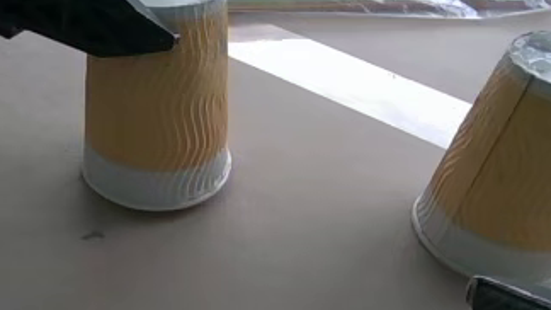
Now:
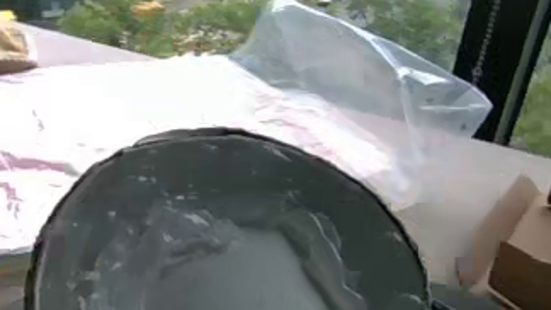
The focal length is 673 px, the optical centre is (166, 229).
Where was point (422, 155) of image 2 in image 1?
out of view
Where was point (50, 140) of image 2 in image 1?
out of view
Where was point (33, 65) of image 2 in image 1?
out of view
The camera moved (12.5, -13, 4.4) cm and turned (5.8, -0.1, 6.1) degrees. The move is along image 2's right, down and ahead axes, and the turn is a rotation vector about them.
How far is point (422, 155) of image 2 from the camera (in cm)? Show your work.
Same point in image 1: out of view, so can't triangulate
Depth by eye ≈ 45.2 cm
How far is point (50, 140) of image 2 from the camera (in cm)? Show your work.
Same point in image 1: out of view, so can't triangulate
Depth by eye ≈ 49.1 cm
